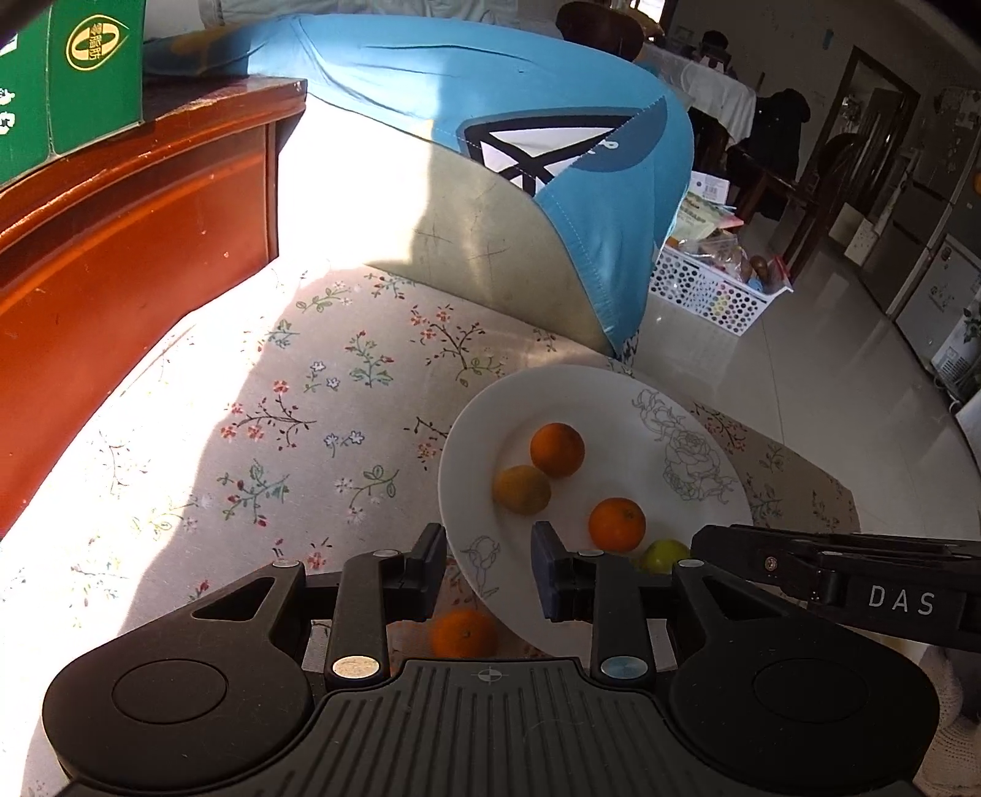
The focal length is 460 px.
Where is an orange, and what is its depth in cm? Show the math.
Pixel: (557, 446)
Endpoints: (530, 450), (584, 450)
Size in the image = 584 - 530 = 54 px
Real size ≈ 3.1 cm
Distance from the camera = focal length · real size / size in the image = 460 · 3.1 / 54 = 26.4 cm
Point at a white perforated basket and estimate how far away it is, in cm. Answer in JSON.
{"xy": [706, 292], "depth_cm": 109.7}
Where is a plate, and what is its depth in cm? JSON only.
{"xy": [648, 452], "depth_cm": 29.7}
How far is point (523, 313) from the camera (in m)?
0.354
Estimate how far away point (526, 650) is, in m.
0.204
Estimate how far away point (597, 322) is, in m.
0.338
